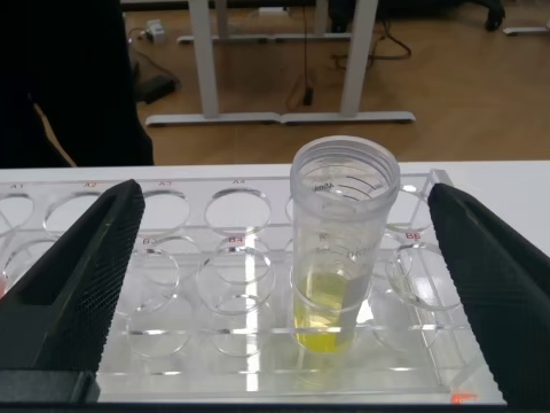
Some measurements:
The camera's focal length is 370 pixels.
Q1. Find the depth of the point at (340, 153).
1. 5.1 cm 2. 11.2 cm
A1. 2

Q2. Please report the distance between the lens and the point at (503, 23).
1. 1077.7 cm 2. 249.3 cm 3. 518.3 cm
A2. 2

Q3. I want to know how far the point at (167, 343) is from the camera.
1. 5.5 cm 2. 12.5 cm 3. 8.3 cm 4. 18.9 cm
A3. 4

